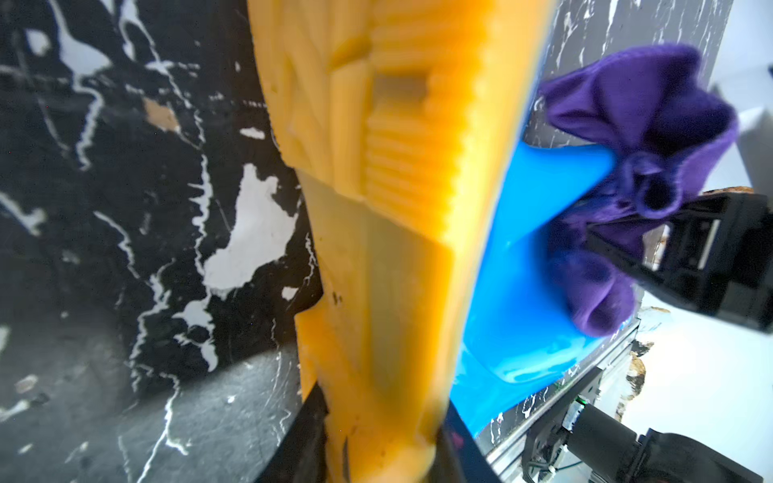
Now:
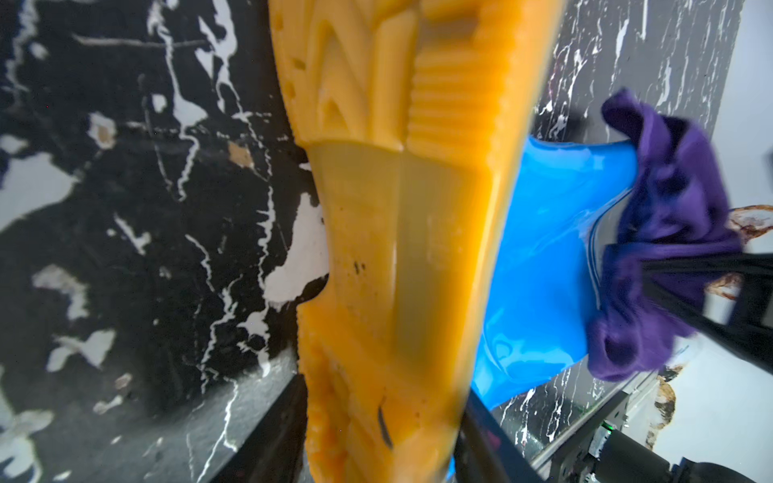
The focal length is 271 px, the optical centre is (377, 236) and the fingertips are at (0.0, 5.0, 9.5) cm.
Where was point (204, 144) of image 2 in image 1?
[109, 100]
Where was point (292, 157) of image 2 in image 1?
[229, 121]
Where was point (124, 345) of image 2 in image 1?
[24, 343]
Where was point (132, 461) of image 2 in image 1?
[50, 470]
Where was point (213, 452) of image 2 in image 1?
[154, 453]
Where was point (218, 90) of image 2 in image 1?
[123, 30]
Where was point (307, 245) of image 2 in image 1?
[256, 225]
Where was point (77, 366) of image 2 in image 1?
out of view
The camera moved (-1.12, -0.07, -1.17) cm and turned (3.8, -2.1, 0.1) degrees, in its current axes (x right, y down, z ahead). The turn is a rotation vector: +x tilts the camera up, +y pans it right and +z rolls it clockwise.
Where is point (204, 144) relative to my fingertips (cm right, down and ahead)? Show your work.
Match in image 1: (109, 100)
Lens distortion: small
Corrected for the turn = (109, 100) rotated by (-3.8, 2.1, -0.1) degrees = (135, 126)
Parallax in x = 135 − 204 = -69 px
Pixels from centre = 135 − 377 = -242 px
Depth = (focal length × move right − pixels from centre × move ahead) ÷ parallax = (271 × (-1.12) − (-242) × (-1.17)) ÷ (-69) = (-303.52 − 283.14) ÷ (-69) = -586.66 ÷ (-69) = 8.5 cm
Right of the camera ≈ -5.5 cm
Down from the camera ≈ -2.7 cm
Offset = (right, down, depth) − fingertips = (-5.5, -2.7, 8.5) − (0.0, 5.0, 9.5) = (-5.5, -7.7, -1.0) cm
Would the fingertips close on that exact spot? no
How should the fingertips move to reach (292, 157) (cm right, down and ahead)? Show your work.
Match in image 1: (229, 121)
Lens distortion: small
Corrected for the turn = (229, 121) rotated by (-3.8, 2.1, -0.1) degrees = (245, 144)
Parallax in x = 245 − 292 = -47 px
Pixels from centre = 245 − 377 = -132 px
Depth = (focal length × move right − pixels from centre × move ahead) ÷ parallax = (271 × (-1.12) − (-132) × (-1.17)) ÷ (-47) = (-303.52 − 154.44) ÷ (-47) = -457.96 ÷ (-47) = 9.7 cm
Right of the camera ≈ -3.1 cm
Down from the camera ≈ -2.6 cm
Offset = (right, down, depth) − fingertips = (-3.1, -2.6, 9.7) − (0.0, 5.0, 9.5) = (-3.1, -7.6, 0.2) cm
Would the fingertips close on that exact spot? no
